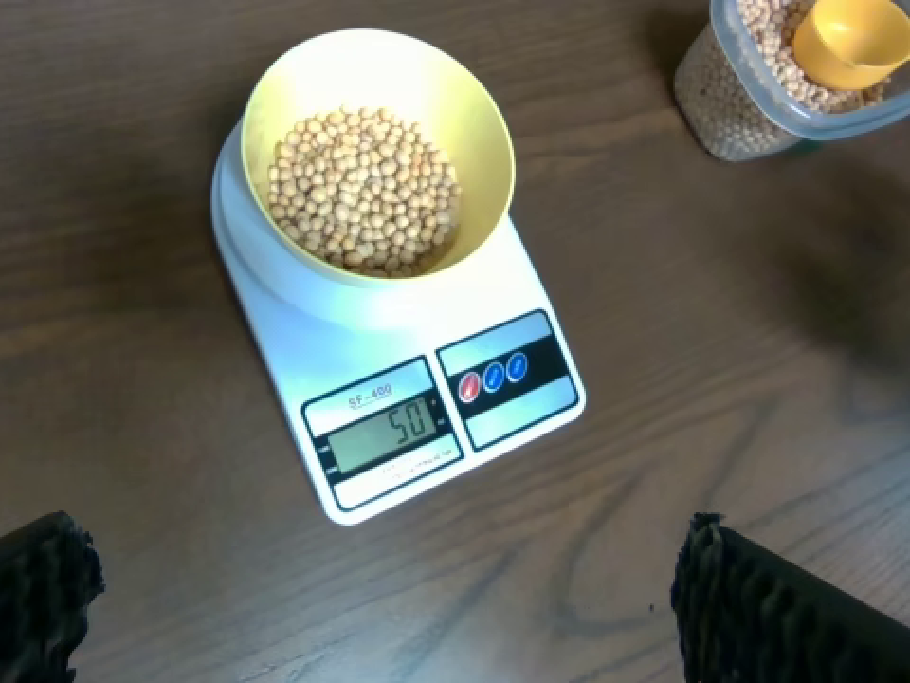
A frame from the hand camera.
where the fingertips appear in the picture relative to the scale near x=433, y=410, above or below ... Below
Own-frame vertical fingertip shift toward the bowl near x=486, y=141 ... Up
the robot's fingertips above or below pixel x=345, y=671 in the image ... Above
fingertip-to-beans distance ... 225 mm
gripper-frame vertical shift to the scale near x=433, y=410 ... 93 mm down
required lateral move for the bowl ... Right
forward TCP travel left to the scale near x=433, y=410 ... 190 mm
